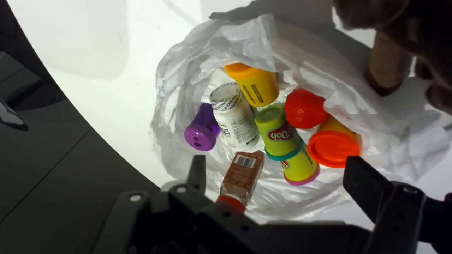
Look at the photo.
how wide the white bottle @ (235,120) is? Tell me briefly.
=> Probably around 0.044 metres.
At what distance from the camera does the yellow tub @ (255,86) appear? Tell me briefly.
=> Its depth is about 0.257 metres.
What's the 3D distance the red-lidded brown jar @ (243,173) to the orange-lidded tub @ (333,148)? Tell me briefly.
=> Straight line: 0.146 metres.
Estimate the distance that separates the white bottle @ (235,120) and the pink lid @ (302,182). Tell me briefly.
=> Roughly 0.124 metres.
If you stretched a string from the yellow tub @ (255,86) straight to the green tub @ (279,137), how long would it be? Tell me briefly.
=> Roughly 0.075 metres in a straight line.
